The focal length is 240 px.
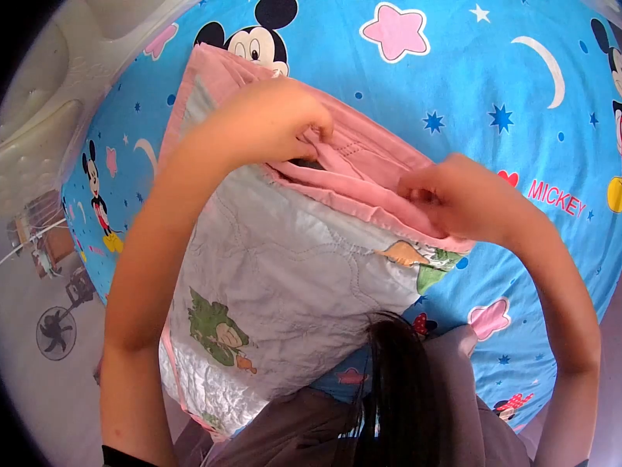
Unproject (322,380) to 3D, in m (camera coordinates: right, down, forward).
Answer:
(0.019, 0.352, 0.499)

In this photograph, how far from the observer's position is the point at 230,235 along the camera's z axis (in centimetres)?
31.7

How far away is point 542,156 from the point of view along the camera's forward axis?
166mm

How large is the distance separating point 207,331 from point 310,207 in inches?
16.36

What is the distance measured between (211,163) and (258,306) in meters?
0.267

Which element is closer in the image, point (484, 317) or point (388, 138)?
point (388, 138)

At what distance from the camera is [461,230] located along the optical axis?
0.530 feet

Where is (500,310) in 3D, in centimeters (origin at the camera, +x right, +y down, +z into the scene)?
(29.2, 11.9, 27.3)

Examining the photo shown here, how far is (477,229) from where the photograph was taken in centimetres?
14.8

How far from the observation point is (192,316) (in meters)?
0.472

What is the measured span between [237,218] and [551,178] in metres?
0.407

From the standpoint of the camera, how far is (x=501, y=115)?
169 mm

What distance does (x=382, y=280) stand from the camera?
27.5 centimetres

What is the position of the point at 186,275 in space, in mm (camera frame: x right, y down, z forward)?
(-236, 75, 402)

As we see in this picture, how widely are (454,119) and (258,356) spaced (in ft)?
1.735

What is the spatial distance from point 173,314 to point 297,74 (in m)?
0.567

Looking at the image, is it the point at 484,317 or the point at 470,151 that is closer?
the point at 470,151

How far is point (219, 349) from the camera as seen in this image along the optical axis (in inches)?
19.56

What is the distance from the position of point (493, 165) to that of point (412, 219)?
124mm

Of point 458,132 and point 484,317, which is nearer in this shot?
point 458,132

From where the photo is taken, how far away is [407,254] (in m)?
0.219
